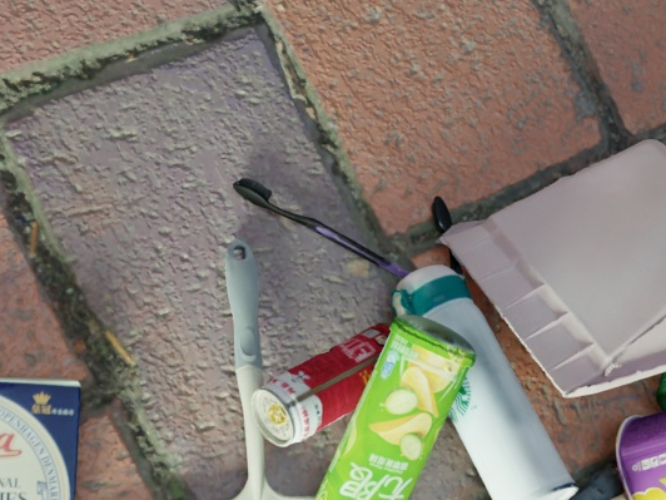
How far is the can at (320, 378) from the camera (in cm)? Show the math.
Endpoints: (252, 405), (389, 329)
Actual span ~ 12.6 cm
Apparent span = sqrt((389 - 252)**2 + (405 - 329)**2) = 157 px
Focal length ~ 1150 px
Depth = focal length * actual span / apparent span = 1150 * 12.6 / 157 = 92.3 cm
